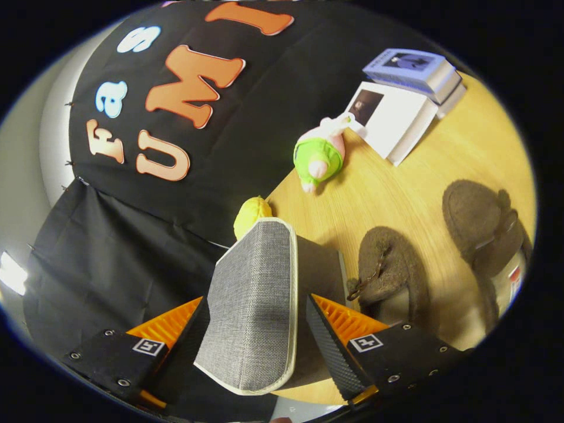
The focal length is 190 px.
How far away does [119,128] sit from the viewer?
1.894ft

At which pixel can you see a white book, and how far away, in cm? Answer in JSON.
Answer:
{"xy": [393, 120], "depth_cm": 27.0}

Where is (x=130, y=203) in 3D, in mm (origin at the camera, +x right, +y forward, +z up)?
(-945, 936, 70)

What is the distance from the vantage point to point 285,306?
178 mm

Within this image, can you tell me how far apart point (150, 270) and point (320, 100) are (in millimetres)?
1202

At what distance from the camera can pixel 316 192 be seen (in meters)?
0.51

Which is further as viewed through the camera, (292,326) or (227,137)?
(227,137)

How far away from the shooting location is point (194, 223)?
104.5cm

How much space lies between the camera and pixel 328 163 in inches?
14.94

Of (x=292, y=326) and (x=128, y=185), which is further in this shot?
(x=128, y=185)

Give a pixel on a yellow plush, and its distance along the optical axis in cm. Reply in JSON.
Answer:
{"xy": [252, 214], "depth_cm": 58.1}

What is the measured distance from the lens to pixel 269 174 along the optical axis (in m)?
0.81

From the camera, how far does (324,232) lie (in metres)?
0.40

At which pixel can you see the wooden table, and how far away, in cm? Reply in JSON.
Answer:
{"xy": [405, 187], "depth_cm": 26.7}

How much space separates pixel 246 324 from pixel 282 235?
131 mm

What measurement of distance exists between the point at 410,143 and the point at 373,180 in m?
0.12

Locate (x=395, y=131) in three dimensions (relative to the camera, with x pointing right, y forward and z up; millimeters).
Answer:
(203, 266, 160)

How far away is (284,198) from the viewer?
0.68 meters

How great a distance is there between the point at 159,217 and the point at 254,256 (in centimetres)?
108.5
